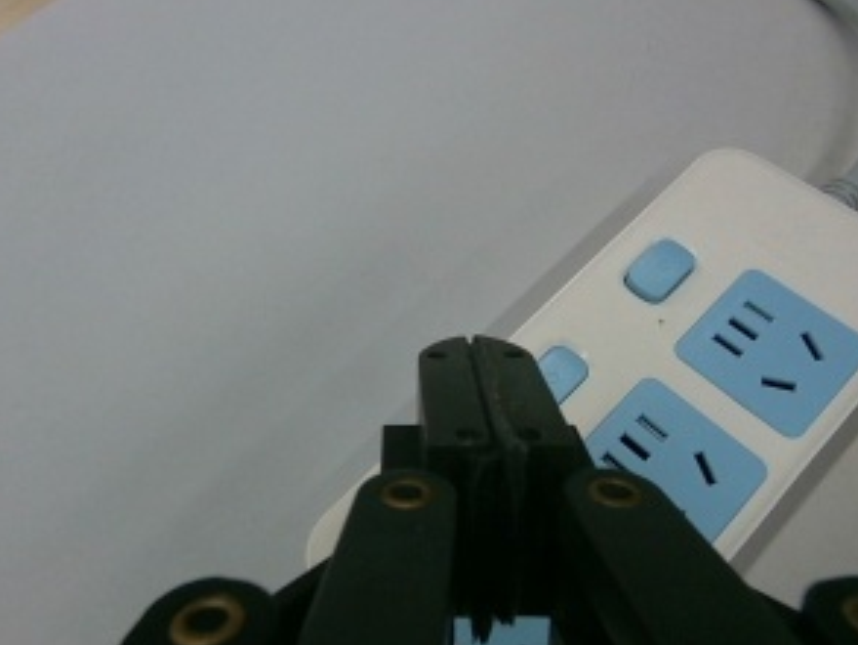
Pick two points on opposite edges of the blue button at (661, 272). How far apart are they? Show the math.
Real size ≈ 1.2 cm
Edge pixels: (642, 253), (675, 286)
Apparent size = √((675 - 642)² + (286 - 253)²) = 47 px
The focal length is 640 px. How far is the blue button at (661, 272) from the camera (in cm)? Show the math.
Distance from the camera = focal length · real size / apparent size = 640 · 1.2 / 47 = 16.3 cm
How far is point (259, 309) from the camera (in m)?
0.212
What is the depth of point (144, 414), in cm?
20.0
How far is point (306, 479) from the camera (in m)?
0.185
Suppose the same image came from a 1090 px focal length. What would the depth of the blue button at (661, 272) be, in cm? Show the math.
Distance from the camera = focal length · real size / apparent size = 1090 · 1.2 / 47 = 27.8 cm
